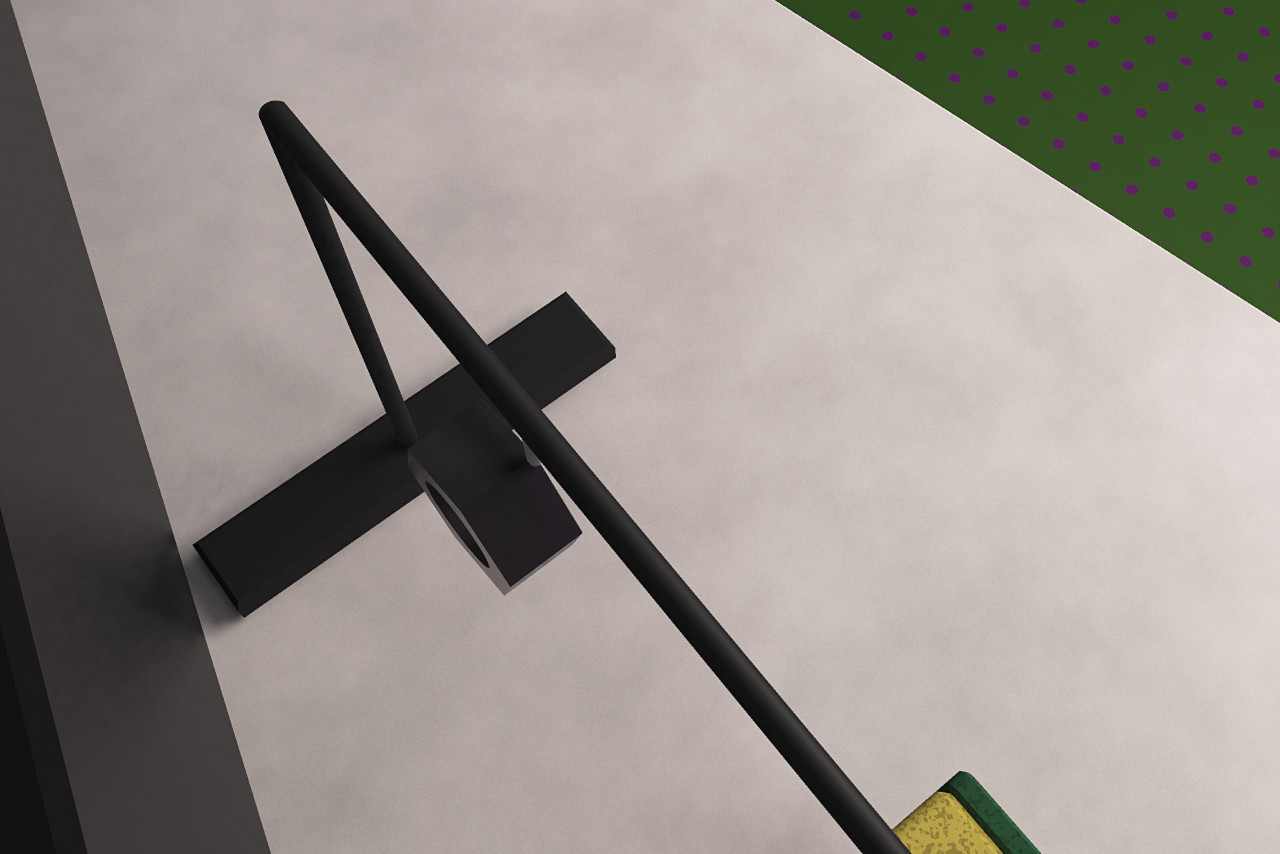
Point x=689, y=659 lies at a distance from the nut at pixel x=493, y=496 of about 184 mm.
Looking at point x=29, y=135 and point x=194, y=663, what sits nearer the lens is point x=194, y=663.
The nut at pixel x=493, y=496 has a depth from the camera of 300 mm.
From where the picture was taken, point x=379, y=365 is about 427 mm away.
